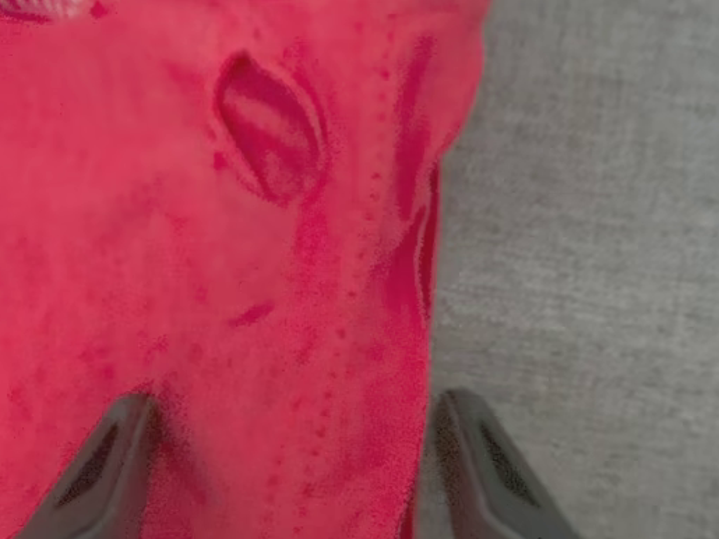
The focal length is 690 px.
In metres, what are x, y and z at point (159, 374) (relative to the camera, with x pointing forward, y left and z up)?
(0.098, 0.029, -0.016)

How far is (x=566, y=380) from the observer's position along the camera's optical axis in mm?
105

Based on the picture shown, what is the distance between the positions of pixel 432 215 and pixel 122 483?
0.06 metres

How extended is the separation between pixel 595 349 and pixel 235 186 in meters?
0.06

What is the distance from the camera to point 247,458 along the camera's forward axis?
95mm

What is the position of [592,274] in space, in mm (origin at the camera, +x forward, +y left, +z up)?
(106, -34, -1)

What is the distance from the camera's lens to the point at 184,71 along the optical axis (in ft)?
0.33

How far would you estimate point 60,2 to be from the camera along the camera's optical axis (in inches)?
4.06

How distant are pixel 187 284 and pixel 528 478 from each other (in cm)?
5.3

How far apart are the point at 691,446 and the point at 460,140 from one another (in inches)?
2.20

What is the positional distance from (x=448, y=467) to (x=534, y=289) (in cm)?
2.9

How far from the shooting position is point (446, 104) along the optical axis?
9.8 centimetres

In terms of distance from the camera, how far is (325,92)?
9.6 cm

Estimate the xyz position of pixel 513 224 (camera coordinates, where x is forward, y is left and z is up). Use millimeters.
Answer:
(107, -23, 7)

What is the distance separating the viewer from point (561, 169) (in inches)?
4.25

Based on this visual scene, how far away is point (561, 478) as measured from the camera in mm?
103

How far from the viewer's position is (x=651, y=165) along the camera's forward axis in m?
0.11
